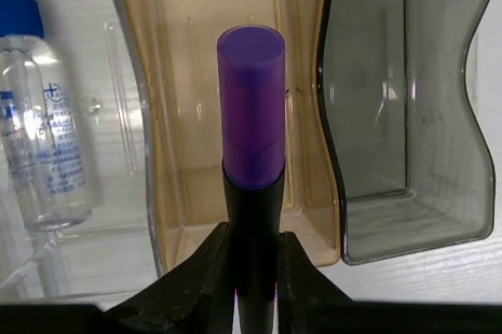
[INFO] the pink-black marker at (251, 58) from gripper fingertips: 3.0 in.
